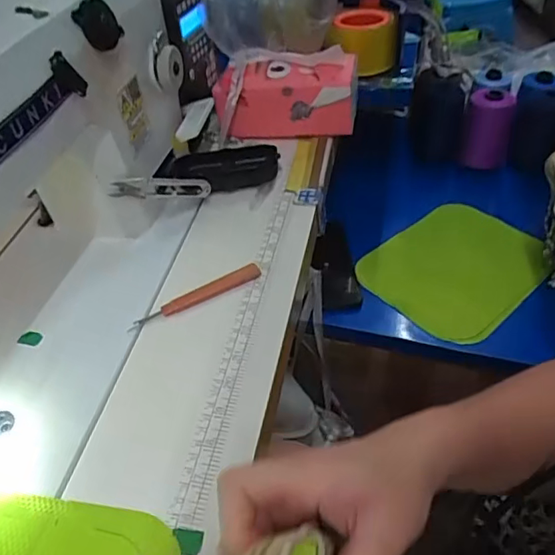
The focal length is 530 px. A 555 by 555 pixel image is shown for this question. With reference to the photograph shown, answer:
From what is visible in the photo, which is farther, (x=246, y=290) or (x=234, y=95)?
(x=234, y=95)

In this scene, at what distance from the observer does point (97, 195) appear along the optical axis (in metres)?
0.490

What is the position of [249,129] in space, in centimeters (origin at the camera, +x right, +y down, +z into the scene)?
(-3.3, -17.8, 63.8)

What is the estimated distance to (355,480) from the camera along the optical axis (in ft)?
0.810

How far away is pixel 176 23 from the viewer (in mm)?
528

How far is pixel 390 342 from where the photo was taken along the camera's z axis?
628 mm

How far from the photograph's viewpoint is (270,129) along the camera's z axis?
25.12 inches

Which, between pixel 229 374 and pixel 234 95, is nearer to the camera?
pixel 229 374

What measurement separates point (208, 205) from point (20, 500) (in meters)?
0.330

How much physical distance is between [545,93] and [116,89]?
68.7 cm

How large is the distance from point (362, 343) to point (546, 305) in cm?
22.8

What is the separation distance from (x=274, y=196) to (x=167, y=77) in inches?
6.17

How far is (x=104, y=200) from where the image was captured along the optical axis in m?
0.494

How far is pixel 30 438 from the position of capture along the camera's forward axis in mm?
394

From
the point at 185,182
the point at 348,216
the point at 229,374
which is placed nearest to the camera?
the point at 229,374

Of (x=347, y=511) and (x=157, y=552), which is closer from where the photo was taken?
(x=347, y=511)

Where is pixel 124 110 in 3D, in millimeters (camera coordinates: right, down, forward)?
(-137, -149, 476)

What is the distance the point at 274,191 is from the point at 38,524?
36.5 cm

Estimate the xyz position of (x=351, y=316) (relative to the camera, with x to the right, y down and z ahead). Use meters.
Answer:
(0.090, 0.047, 0.641)

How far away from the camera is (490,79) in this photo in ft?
3.305

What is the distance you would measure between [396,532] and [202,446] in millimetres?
162

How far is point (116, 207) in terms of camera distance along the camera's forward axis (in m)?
0.502

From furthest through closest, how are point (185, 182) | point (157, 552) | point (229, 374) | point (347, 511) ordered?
1. point (185, 182)
2. point (229, 374)
3. point (157, 552)
4. point (347, 511)
